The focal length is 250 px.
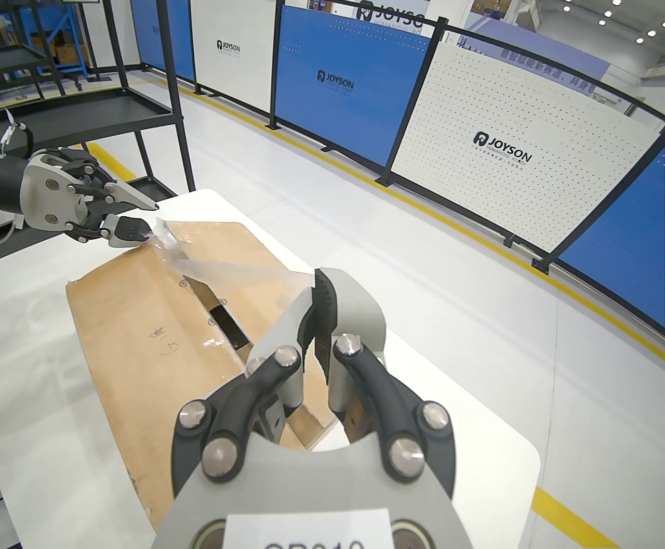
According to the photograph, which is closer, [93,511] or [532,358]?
[93,511]

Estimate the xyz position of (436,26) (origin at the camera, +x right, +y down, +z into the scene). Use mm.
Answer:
(742, -1720, 1586)

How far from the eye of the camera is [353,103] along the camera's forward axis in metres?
2.13

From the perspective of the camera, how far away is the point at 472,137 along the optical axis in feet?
5.90

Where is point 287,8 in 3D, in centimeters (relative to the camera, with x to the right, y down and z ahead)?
(-34.7, -229.8, 197.2)

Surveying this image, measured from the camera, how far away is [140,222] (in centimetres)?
30.7

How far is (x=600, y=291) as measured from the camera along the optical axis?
1.77m

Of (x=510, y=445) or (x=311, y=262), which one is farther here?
(x=311, y=262)

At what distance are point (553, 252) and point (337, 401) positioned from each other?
8.038 feet

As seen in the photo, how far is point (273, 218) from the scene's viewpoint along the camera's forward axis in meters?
1.63

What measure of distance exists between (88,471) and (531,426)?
56.87 inches

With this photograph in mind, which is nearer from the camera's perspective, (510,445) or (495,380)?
(510,445)

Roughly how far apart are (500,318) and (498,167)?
3.750 ft

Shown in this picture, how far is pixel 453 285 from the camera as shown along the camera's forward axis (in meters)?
1.55

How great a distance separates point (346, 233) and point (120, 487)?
60.63 inches

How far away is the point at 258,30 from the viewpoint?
7.159 ft

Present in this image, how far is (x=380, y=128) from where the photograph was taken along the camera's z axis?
2130 mm

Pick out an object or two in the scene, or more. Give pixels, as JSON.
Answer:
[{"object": "clear tape strip", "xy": [228, 271]}]
